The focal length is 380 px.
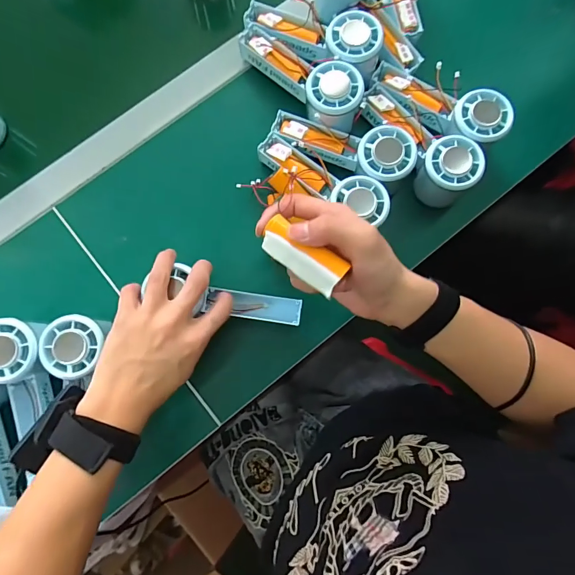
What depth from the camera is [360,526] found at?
1.055 ft

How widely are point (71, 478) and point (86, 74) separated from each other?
939 mm

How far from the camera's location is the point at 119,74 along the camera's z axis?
948 millimetres

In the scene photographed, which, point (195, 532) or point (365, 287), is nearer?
point (365, 287)

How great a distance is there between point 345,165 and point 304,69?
0.11 meters

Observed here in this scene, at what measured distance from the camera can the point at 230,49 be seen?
0.44 m

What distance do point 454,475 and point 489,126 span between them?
1.079 ft

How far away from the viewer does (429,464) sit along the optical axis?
0.33m

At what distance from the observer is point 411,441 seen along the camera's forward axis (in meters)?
0.36

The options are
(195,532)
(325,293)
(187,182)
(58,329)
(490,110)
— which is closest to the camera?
(325,293)

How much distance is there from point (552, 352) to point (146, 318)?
34.8cm

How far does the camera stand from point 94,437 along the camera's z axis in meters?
0.28

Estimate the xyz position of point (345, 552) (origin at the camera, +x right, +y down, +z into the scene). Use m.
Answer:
(0.047, 0.213, 0.307)

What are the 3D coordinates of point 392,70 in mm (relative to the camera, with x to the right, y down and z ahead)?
(115, -239, 420)

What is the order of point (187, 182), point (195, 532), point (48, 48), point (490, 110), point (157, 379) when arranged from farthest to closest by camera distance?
point (48, 48) > point (195, 532) > point (187, 182) > point (490, 110) > point (157, 379)

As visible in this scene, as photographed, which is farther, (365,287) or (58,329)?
(58,329)

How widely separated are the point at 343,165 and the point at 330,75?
3.49 inches

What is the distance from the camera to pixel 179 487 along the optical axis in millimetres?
694

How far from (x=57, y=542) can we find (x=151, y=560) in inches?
31.78

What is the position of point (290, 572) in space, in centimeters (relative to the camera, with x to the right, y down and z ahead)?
(0.3, 24.8, 33.3)

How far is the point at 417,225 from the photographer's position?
439 mm

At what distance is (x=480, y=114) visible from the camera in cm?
38.8
